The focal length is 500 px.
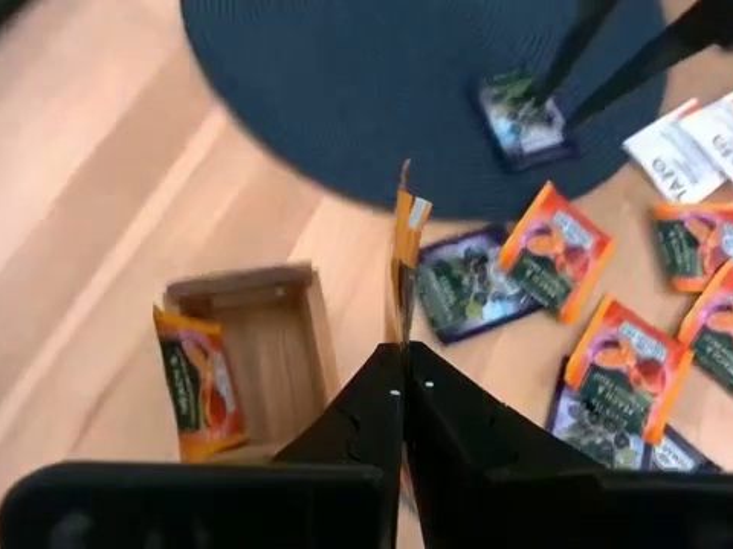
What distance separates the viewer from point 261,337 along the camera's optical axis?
0.280 m

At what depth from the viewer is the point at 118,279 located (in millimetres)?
279

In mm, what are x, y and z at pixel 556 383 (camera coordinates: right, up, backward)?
(119, -69, -316)

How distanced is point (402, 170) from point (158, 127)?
161 millimetres

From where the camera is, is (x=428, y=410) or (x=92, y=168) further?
(x=92, y=168)

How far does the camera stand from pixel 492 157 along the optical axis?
0.354 m

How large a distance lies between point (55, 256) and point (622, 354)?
1.148ft

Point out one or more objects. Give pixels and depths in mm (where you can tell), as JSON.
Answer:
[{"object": "dark sachet", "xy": [518, 124], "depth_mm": 361}, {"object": "box", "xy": [248, 343], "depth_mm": 278}, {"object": "orange sachet", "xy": [190, 380], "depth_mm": 215}, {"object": "red-orange tea sachet", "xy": [400, 250]}]

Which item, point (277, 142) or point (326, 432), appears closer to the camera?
point (326, 432)

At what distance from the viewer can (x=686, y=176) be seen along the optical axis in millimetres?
379

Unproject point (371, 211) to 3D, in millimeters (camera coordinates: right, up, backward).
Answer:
(3, 41, -324)

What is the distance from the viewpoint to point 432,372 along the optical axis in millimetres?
88

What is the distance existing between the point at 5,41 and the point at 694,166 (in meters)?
0.490

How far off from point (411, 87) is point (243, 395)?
24.1 cm

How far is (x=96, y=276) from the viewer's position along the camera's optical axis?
0.277 meters

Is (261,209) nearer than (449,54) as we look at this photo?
Yes

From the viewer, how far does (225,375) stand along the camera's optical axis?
258mm

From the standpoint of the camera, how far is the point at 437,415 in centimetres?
7.2
